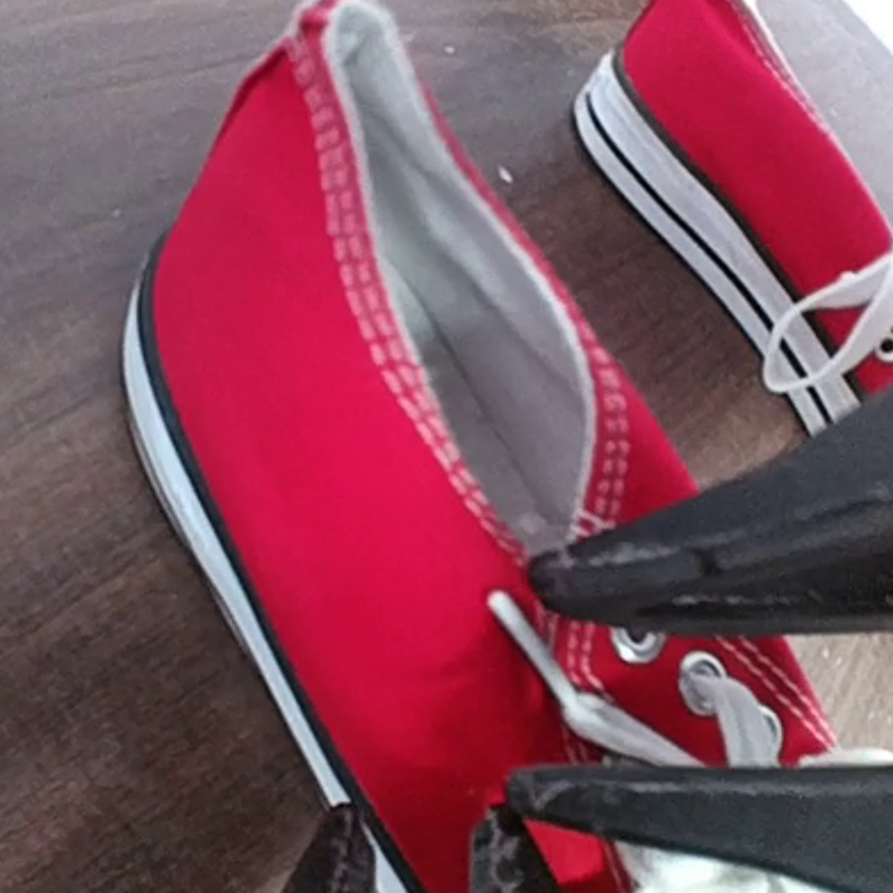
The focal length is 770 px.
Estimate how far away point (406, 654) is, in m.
0.097
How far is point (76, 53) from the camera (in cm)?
16.5
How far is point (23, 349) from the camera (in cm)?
13.3
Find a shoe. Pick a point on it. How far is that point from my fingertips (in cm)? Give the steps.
Where the fingertips would meet: pixel (424, 837), depth ≈ 9.3 cm
Shoe: pixel (379, 406), depth ≈ 9.4 cm
Ahead = object depth - fingertip depth = 9.4 - 9.3 = 0.1 cm
Right of the fingertips ≈ -0.6 cm
Down from the fingertips ≈ -5.7 cm
Total distance = √(ahead² + right² + down²) = √(0.1² + (-0.6)² + (-5.7)²) = 5.7 cm
